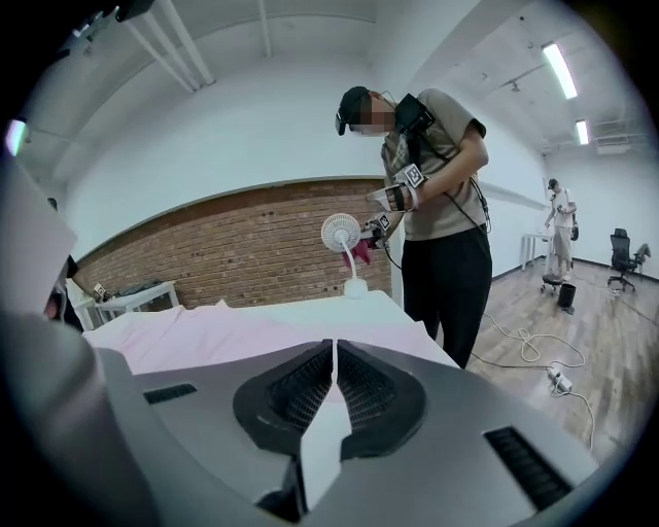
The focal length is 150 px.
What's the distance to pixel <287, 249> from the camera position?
Approximately 135.8 cm
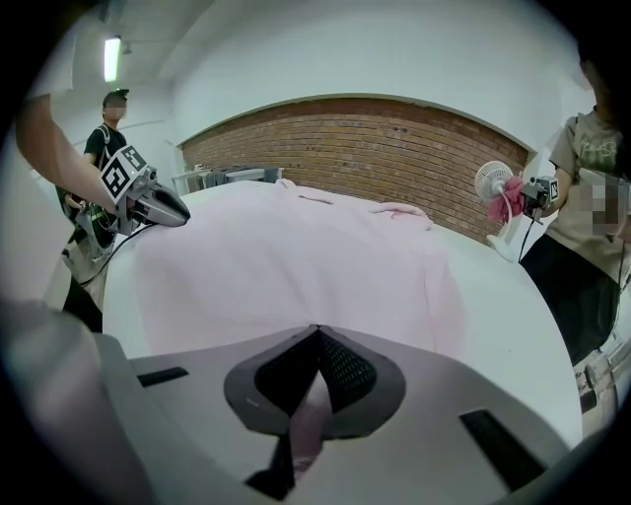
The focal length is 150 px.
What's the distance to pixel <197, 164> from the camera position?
Approximately 229.5 cm
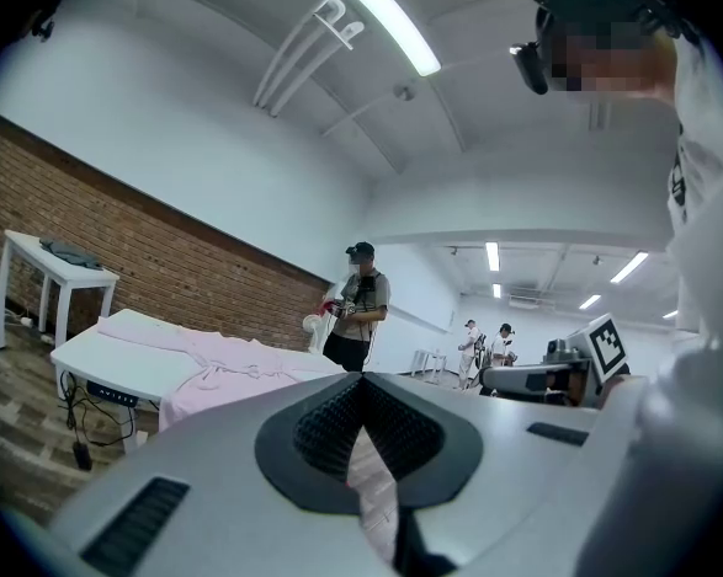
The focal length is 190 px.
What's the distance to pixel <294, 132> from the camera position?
Approximately 166.2 cm
